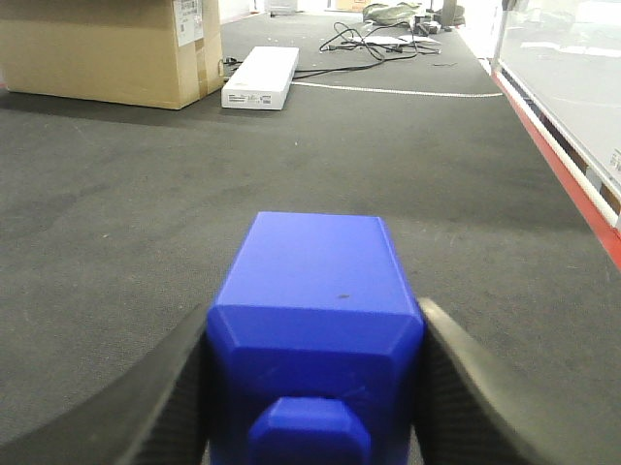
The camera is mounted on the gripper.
<question>How far off is the flat white box seen at [260, 78] from whoever took this picture? A rough figure will do.</question>
<answer>116 centimetres.</answer>
<question>At what distance from the camera does the surface at [350, 200] appear? A rough figure will do.</question>
<answer>70 centimetres.</answer>
<question>Does the gap between the lens and the conveyor seen at [137, 203] exceed 97 centimetres? (Y/N)</question>
<answer>N.</answer>
<question>What's the camera's distance to the blue block seen at [315, 292]? A rough figure will do.</question>
<answer>10 centimetres.</answer>
